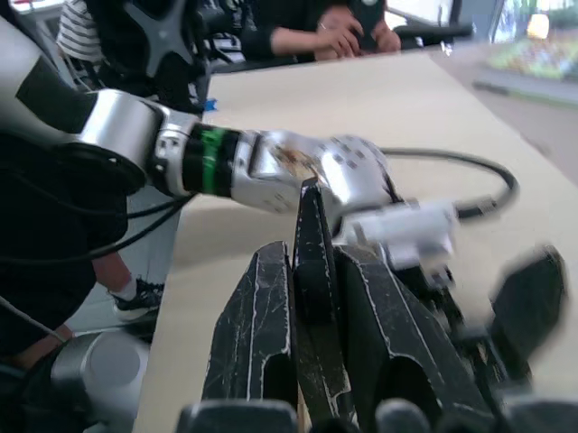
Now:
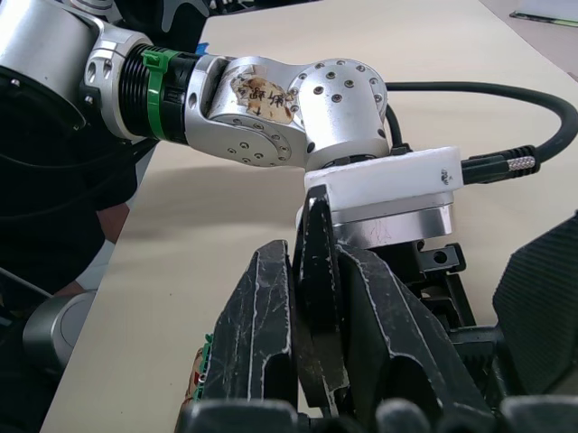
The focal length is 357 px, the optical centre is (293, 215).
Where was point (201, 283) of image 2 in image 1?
hidden
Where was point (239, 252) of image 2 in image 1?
hidden
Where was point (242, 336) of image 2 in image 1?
on the gripper
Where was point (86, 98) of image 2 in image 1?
[157, 167]
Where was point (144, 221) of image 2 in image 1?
[188, 263]
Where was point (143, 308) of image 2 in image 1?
[204, 337]
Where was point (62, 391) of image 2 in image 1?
[147, 409]
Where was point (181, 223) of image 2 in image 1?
[222, 264]
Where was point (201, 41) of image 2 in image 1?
[208, 98]
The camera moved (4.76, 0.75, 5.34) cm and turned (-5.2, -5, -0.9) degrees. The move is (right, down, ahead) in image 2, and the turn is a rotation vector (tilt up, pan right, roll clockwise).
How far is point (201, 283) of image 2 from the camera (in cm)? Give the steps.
In image 1: hidden, so can't triangulate
Estimated depth ≈ 21.8 cm
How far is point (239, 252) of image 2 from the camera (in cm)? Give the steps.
In image 1: hidden, so can't triangulate
Estimated depth ≈ 23.2 cm
